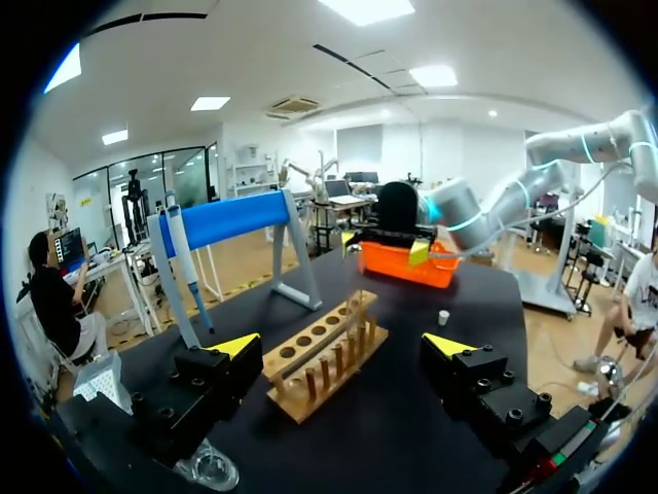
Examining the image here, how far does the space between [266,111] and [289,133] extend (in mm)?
1273

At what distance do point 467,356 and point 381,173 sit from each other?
588.5cm

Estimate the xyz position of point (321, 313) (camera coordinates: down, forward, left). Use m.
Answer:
(0.125, 0.480, 0.042)

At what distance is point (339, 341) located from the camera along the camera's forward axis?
353 millimetres

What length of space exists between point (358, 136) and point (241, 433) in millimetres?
6345

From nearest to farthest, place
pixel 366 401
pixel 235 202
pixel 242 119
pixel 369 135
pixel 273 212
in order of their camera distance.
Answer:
pixel 366 401, pixel 235 202, pixel 273 212, pixel 242 119, pixel 369 135

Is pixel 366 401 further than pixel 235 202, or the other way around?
pixel 235 202

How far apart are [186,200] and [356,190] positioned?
4345mm

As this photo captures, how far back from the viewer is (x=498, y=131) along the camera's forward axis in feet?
10.532

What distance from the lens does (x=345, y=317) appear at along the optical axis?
330mm

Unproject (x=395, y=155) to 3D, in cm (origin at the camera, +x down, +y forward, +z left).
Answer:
(-258.9, 501.2, -140.4)

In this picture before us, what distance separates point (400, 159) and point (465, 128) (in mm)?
1869

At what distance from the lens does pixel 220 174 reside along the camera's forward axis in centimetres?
414.7

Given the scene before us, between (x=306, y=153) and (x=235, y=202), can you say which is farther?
(x=306, y=153)

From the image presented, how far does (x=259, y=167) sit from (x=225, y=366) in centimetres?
520.9

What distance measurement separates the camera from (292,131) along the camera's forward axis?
16.128ft

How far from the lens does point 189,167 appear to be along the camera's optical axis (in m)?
4.284

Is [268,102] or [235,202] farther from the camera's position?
[268,102]

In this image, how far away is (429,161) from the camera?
4501 mm

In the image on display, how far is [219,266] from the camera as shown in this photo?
2.686 m

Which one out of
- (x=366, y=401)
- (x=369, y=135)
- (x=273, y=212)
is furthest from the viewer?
(x=369, y=135)

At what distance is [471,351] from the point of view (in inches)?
2.73

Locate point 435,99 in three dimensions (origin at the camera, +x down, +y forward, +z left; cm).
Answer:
(-276.2, 279.9, -166.0)
